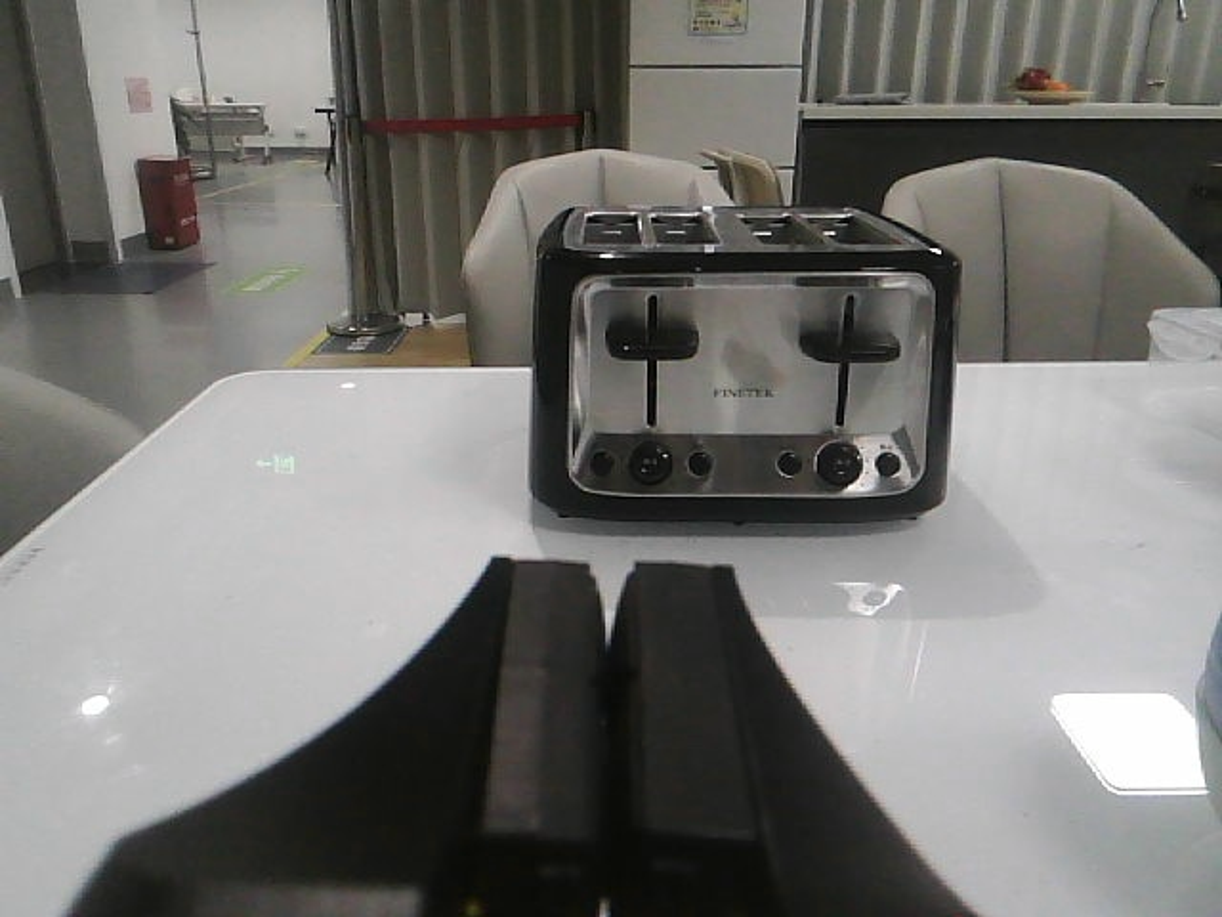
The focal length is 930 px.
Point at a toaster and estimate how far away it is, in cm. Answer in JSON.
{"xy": [745, 360], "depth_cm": 55.9}
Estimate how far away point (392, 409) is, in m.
0.809
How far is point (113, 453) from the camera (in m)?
0.722
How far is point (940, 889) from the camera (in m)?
0.065
